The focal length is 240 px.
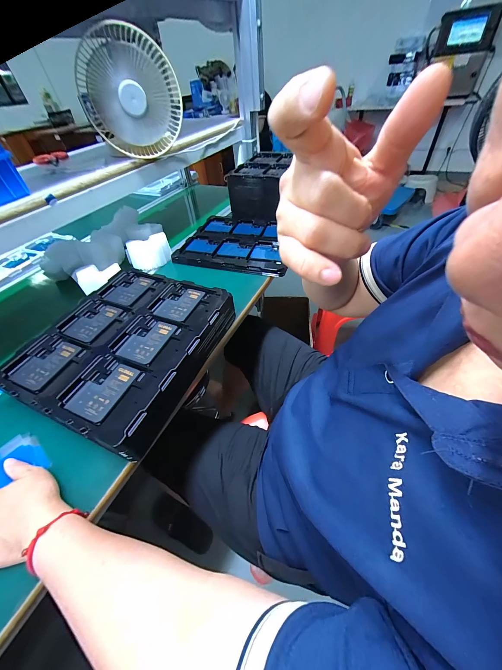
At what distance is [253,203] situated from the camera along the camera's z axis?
861 mm

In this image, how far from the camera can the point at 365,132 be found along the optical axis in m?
2.088

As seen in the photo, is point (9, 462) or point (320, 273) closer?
point (320, 273)

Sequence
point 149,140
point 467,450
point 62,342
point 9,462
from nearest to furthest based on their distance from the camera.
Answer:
point 467,450 → point 9,462 → point 62,342 → point 149,140

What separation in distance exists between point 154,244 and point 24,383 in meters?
0.443

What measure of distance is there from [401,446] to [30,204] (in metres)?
0.637

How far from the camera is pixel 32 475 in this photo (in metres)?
0.308

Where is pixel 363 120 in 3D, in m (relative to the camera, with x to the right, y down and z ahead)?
(0.941, -1.800, 2.045)

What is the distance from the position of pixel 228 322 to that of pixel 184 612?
392 millimetres

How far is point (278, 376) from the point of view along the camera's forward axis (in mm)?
569

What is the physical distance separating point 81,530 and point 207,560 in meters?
0.744

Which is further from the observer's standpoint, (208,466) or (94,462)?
(208,466)

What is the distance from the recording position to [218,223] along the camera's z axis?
810 mm

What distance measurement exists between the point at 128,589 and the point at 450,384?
0.314m

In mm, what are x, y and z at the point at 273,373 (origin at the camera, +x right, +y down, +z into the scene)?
(53, 93, 585)

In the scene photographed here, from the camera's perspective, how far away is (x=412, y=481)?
146 millimetres

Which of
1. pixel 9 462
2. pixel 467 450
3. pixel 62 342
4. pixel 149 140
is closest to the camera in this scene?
pixel 467 450

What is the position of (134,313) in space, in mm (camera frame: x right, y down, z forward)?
(-220, -41, 461)

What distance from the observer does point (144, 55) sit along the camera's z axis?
1.572ft

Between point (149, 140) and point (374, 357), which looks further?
point (149, 140)

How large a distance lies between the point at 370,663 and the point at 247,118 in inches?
44.69

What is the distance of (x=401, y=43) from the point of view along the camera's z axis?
5.547 ft

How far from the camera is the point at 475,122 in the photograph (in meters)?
0.683
